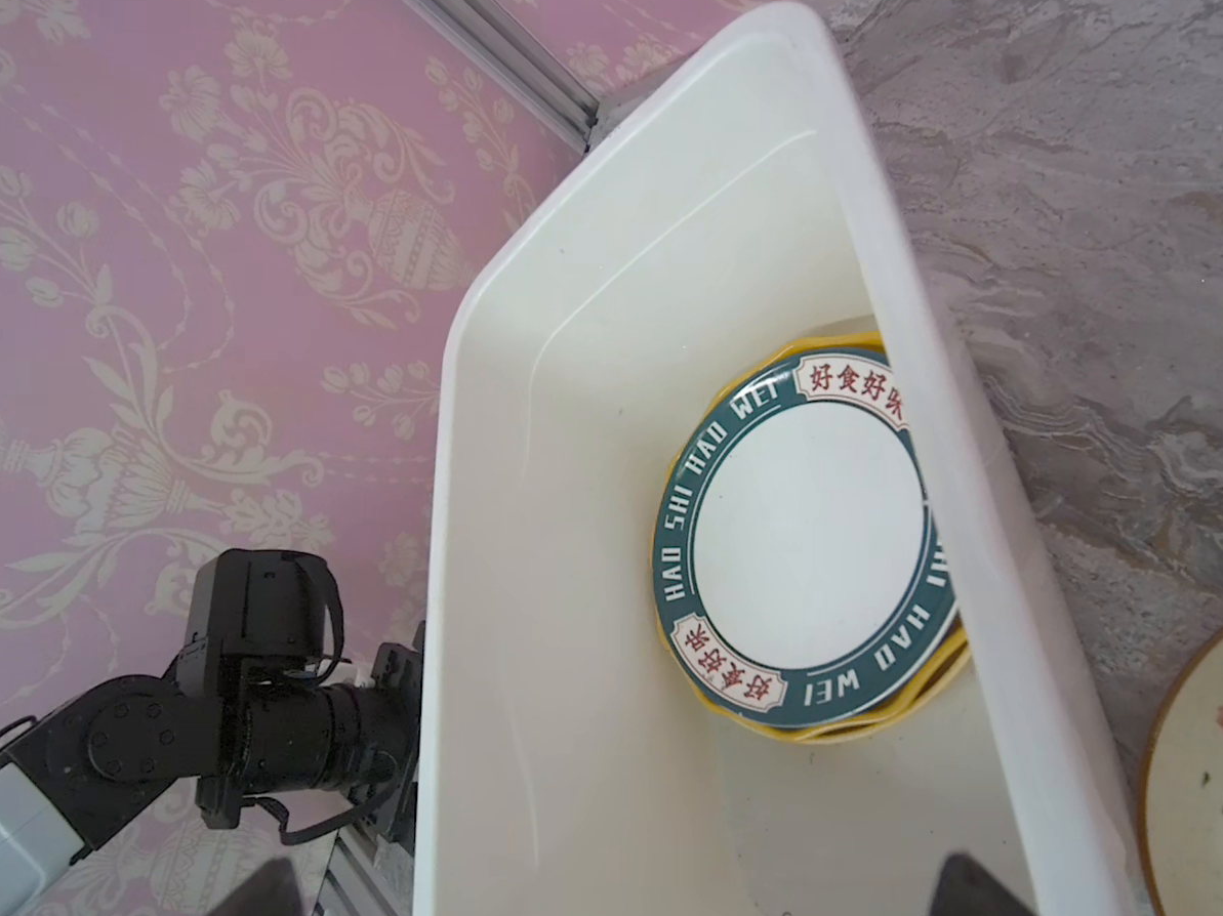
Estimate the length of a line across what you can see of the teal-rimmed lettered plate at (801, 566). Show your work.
Actual size ≈ 17.9 cm
Edge pixels: (743, 380), (838, 719)
Size in the image = √((838 - 743)² + (719 - 380)²) = 352 px
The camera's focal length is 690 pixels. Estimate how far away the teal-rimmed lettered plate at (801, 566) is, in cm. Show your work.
Distance = focal length · actual size / size in the image = 690 · 17.9 / 352 = 35.1 cm
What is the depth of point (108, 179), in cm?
50.9
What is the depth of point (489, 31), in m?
0.665
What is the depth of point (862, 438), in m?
0.345
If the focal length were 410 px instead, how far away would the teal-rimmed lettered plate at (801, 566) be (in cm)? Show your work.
Distance = focal length · actual size / size in the image = 410 · 17.9 / 352 = 20.8 cm
